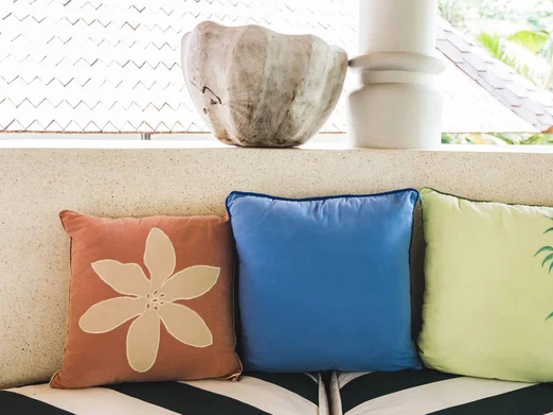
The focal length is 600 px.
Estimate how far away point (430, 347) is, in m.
1.453
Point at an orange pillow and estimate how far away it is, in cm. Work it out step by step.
Position in the image: (149, 299)
Edge pixels: (50, 382), (232, 238)
Apparent size = √((232 - 50)² + (382 - 238)²) = 232 px
Actual size ≈ 53.6 cm
Depth = focal length · actual size / apparent size = 600 · 53.6 / 232 = 138.6 cm
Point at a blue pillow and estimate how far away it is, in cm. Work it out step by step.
Position in the image: (324, 280)
Edge pixels: (235, 191), (403, 367)
Apparent size = √((403 - 235)² + (367 - 191)²) = 243 px
Actual size ≈ 57.3 cm
Depth = focal length · actual size / apparent size = 600 · 57.3 / 243 = 141.5 cm
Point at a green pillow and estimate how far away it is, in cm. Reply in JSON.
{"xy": [514, 289], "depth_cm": 139.6}
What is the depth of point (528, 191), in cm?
162.7
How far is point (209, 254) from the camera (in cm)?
143.9
